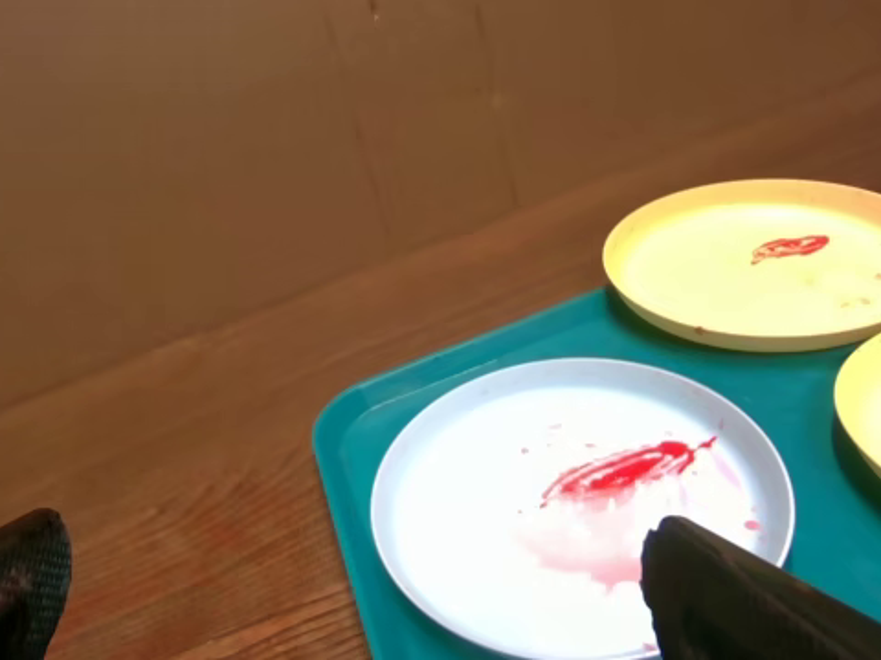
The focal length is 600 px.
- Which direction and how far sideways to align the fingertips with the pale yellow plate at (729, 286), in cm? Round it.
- Looks like 25 centimetres right.
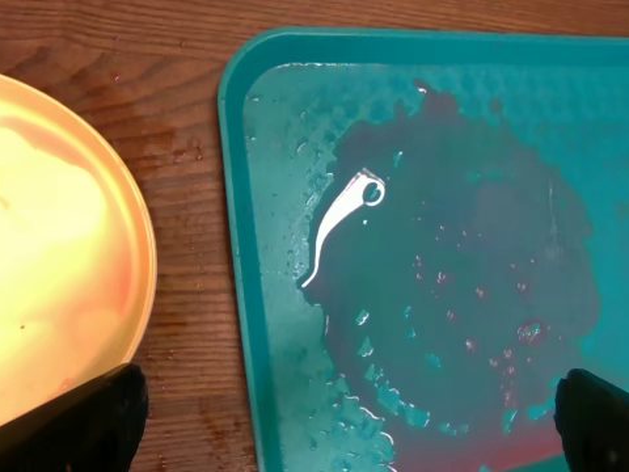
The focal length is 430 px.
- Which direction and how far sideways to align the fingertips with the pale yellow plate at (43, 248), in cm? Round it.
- Looks like 16 centimetres left.
